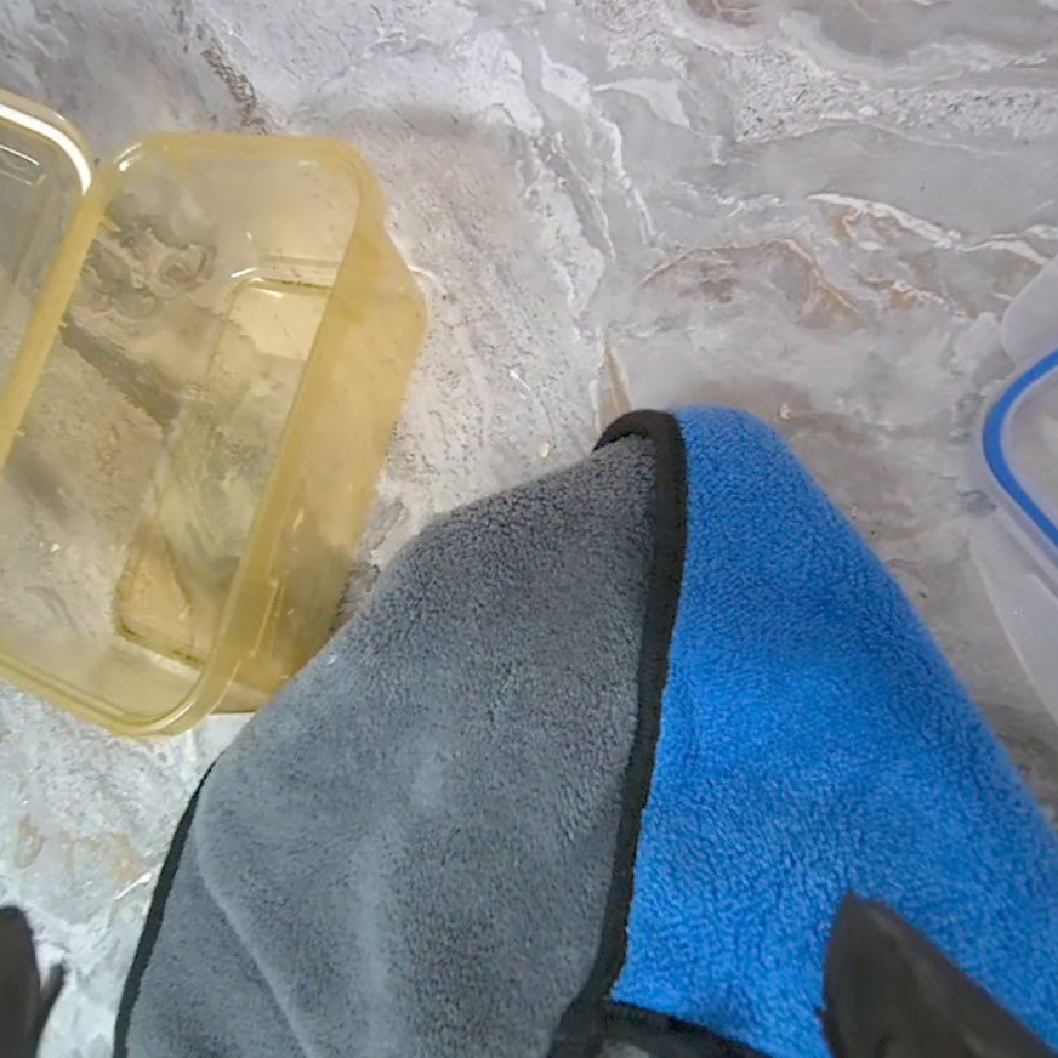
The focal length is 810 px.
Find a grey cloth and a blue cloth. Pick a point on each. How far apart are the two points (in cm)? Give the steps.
Grey cloth: at (365, 951), depth ≈ 20.6 cm
Blue cloth: at (835, 775), depth ≈ 16.6 cm
Difference across the image ≈ 11.4 cm
Depth difference = 20.6 - 16.6 = 4.0 cm
Total distance = √(difference across the image² + depth difference²) = √(11.4² + 4.0²) = 12.1 cm
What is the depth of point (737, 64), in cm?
27.4
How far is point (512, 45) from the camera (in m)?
0.311
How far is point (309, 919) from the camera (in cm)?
21.8
